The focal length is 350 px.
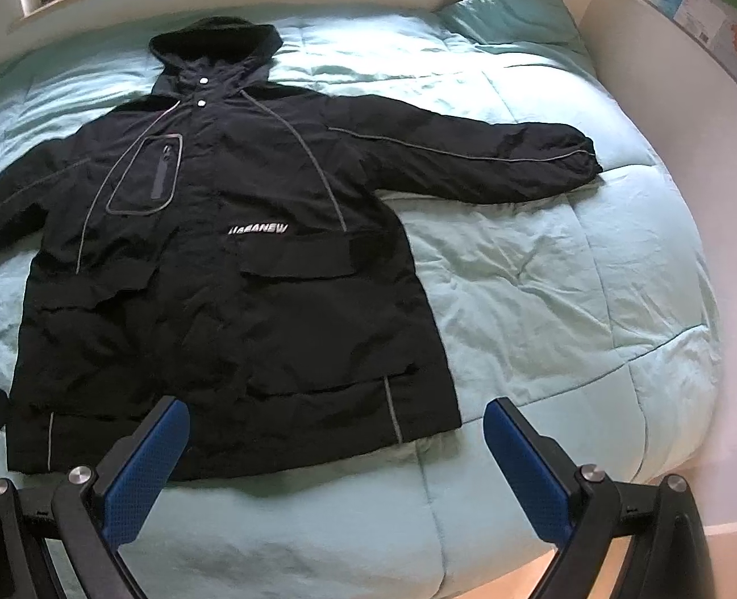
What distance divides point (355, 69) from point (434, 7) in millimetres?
466

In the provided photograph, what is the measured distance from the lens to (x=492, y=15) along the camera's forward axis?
2.236ft

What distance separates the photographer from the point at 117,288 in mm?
361

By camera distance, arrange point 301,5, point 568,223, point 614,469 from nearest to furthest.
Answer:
point 614,469
point 568,223
point 301,5

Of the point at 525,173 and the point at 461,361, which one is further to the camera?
the point at 525,173

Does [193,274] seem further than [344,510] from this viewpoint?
Yes

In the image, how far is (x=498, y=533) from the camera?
31.7 centimetres

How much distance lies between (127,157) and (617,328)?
864mm

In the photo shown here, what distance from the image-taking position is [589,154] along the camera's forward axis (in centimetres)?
52.0

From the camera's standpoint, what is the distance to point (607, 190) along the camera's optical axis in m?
0.53

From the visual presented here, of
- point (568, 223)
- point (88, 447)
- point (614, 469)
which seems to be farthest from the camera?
point (568, 223)

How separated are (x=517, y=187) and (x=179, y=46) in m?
0.75

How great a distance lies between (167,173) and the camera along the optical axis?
455mm

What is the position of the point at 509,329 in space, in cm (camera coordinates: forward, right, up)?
(46.4, 19.9, -4.2)

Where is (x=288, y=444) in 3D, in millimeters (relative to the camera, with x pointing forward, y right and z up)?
(325, -78, -146)

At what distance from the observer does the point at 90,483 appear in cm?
6.2

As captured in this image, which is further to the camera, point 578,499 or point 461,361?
point 461,361

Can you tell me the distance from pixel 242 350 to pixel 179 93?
21.11 inches

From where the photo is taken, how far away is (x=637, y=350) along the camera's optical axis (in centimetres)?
46.0

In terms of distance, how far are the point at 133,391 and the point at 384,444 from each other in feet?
0.93

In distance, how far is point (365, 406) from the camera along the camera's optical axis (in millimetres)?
359

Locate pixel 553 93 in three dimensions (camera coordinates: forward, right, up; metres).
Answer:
(0.611, 0.428, 0.458)

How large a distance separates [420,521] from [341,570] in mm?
99
